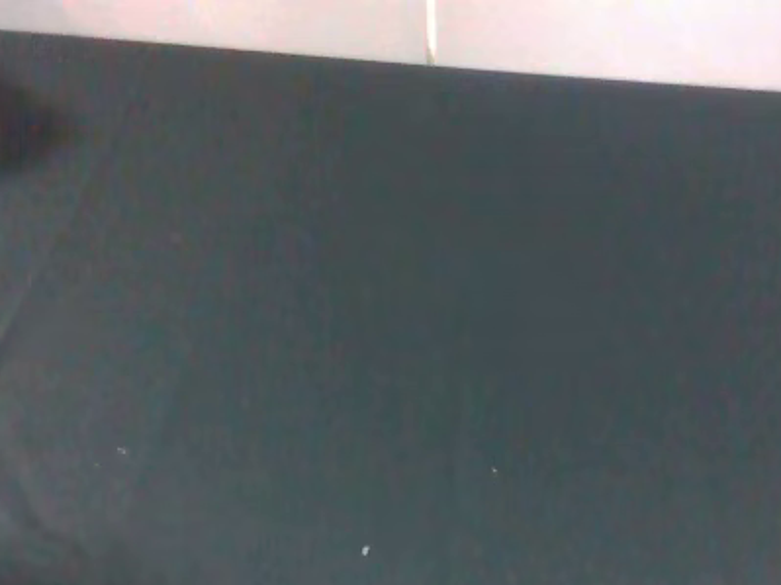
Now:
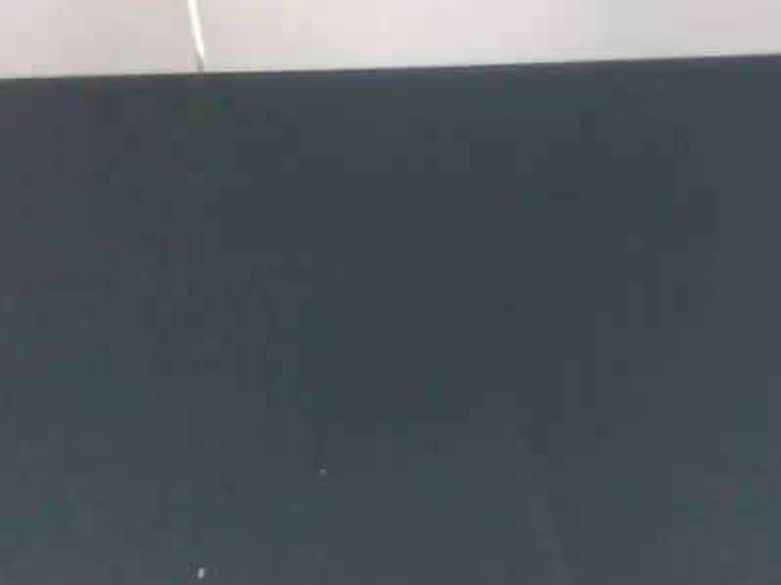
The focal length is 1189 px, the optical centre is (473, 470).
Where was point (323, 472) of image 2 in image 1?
[494, 470]
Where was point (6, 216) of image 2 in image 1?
[228, 182]
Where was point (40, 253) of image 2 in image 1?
[254, 222]
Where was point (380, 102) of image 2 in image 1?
[598, 110]
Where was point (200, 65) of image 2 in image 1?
[429, 57]
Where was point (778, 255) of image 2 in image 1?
out of view
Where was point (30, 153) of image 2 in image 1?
[257, 125]
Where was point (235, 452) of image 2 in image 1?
[412, 438]
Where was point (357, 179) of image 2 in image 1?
[565, 184]
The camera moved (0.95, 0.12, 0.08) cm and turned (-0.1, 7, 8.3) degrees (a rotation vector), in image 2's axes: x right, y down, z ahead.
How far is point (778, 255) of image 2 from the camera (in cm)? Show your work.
In image 1: out of view, so can't triangulate
Depth by eye ≈ 56.0 cm
